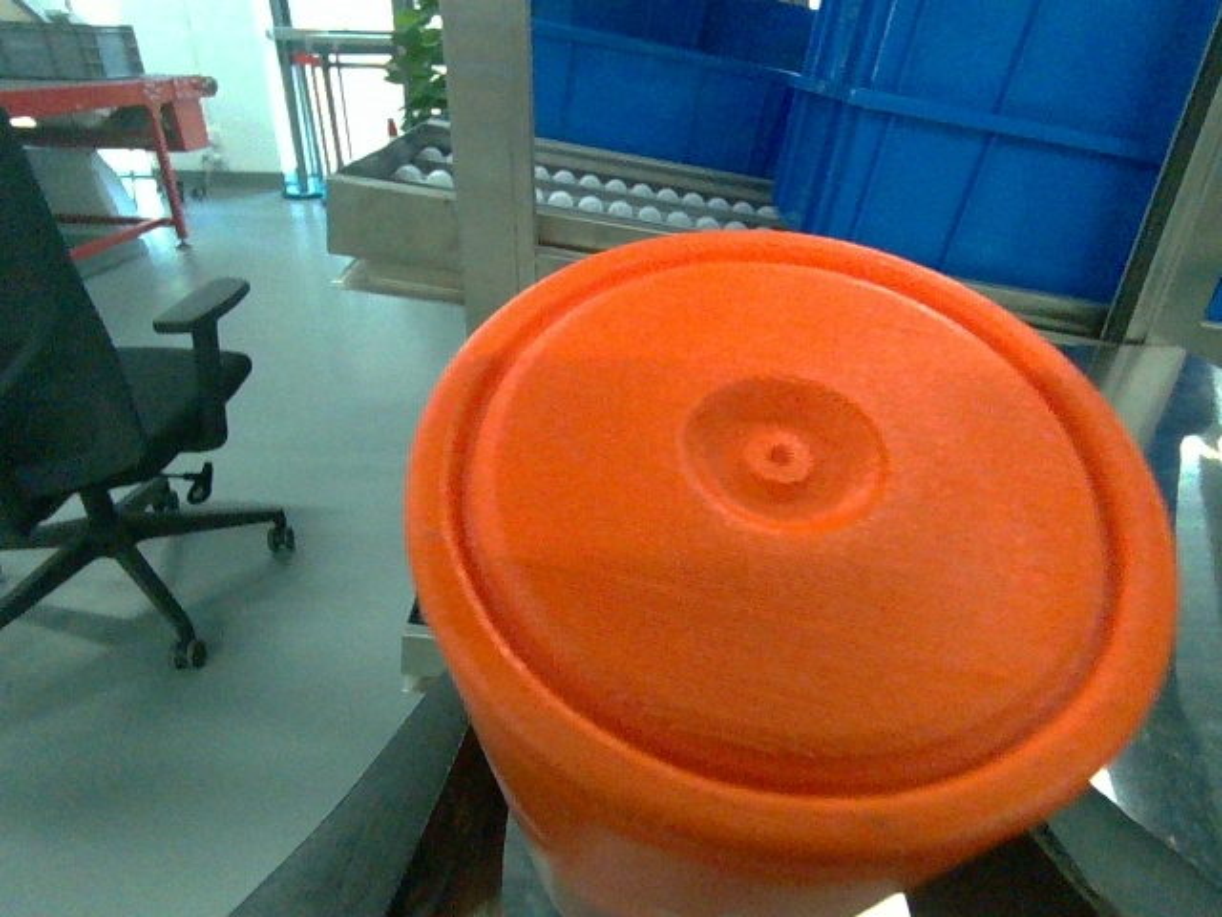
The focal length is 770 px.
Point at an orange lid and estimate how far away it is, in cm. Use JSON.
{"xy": [783, 535], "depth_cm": 6.2}
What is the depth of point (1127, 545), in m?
0.06
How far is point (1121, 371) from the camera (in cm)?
68.2
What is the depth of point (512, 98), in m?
0.61
